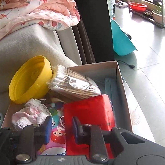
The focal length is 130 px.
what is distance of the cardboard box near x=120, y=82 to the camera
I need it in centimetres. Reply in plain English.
From where the picture was taken, the cardboard box near x=120, y=82 is about 20.4 centimetres away.
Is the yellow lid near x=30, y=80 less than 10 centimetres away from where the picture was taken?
no
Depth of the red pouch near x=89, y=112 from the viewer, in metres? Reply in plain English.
Looking through the camera, the red pouch near x=89, y=112 is about 0.168 metres away.
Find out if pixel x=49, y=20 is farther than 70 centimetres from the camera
no
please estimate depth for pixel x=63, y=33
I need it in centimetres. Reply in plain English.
Pixel x=63, y=33 has a depth from the camera of 62.8 centimetres.
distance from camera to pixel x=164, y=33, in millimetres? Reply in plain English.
Pixel x=164, y=33 is at a depth of 1404 millimetres.
